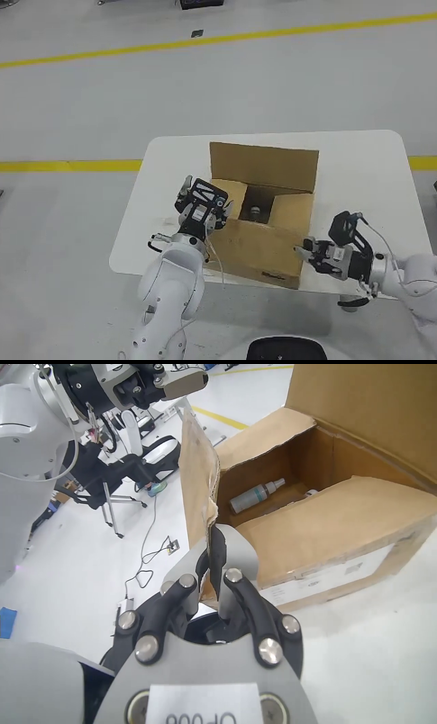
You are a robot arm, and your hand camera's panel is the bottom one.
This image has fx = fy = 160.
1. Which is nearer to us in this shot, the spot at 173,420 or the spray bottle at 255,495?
the spray bottle at 255,495
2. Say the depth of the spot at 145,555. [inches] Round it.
61 in
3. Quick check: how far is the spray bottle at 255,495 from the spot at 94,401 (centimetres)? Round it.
30 cm
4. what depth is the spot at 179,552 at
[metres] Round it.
1.36 m
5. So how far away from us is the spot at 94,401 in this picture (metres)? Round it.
0.18 m
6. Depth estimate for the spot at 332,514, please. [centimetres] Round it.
17 cm
